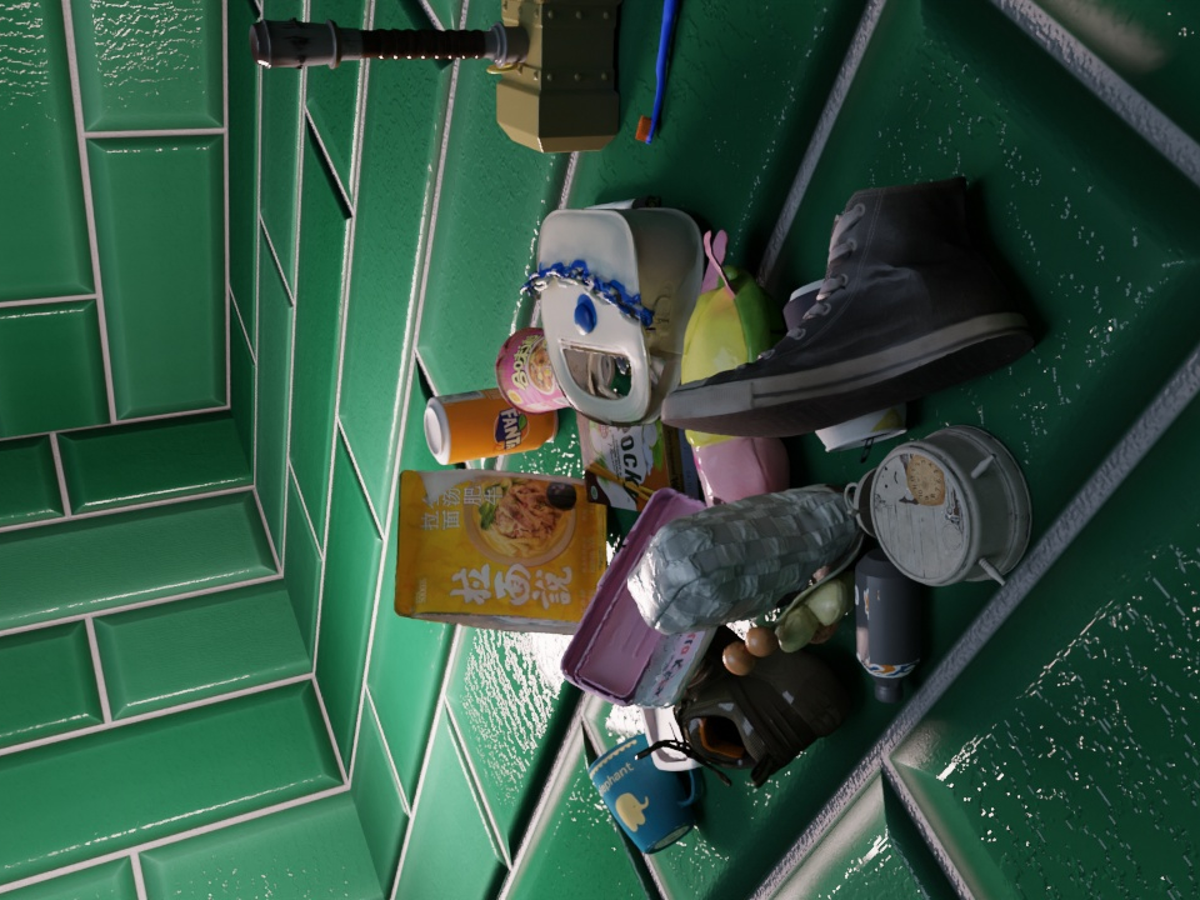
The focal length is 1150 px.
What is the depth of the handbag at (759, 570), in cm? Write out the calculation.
Edge pixels: (628, 590), (861, 527)
Real size: about 18.1 cm
Size in pixels = sqrt((861 - 628)^2 + (590 - 527)^2) = 241 px
Depth = focal length * real size / size in pixels = 1150 * 18.1 / 241 = 86.4 cm
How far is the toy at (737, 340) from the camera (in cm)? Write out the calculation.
Edge pixels: (714, 231), (744, 498)
Real size: about 21.4 cm
Size in pixels = sqrt((744 - 714)^2 + (498 - 231)^2) = 269 px
Depth = focal length * real size / size in pixels = 1150 * 21.4 / 269 = 91.5 cm
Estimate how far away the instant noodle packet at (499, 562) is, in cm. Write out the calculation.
Edge pixels: (396, 556), (607, 554)
Real size: about 22.4 cm
Size in pixels = sqrt((607 - 396)^2 + (556 - 554)^2) = 211 px
Depth = focal length * real size / size in pixels = 1150 * 22.4 / 211 = 122.1 cm
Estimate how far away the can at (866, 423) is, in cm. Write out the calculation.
Edge pixels: (791, 293), (879, 441)
Real size: about 12.1 cm
Size in pixels = sqrt((879 - 791)^2 + (441 - 293)^2) = 172 px
Depth = focal length * real size / size in pixels = 1150 * 12.1 / 172 = 80.9 cm
